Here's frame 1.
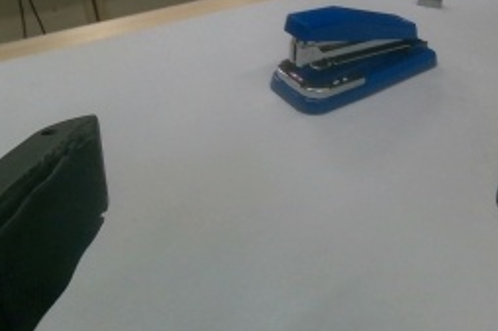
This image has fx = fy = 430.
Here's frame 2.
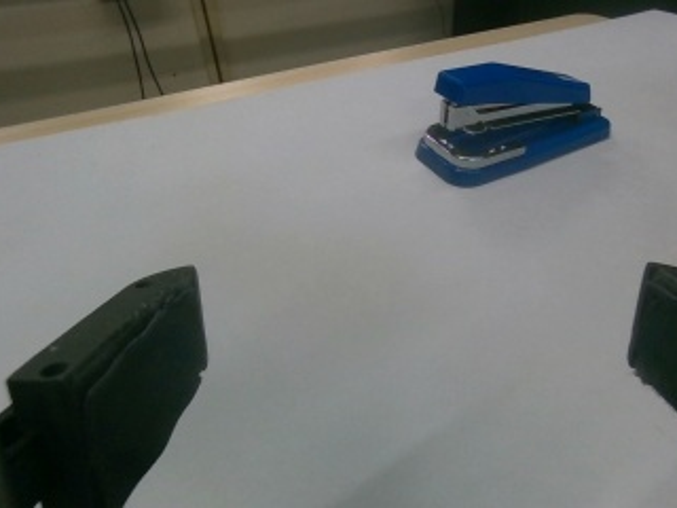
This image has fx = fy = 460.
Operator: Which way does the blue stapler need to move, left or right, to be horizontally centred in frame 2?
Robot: left
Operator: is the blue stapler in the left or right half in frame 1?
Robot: right
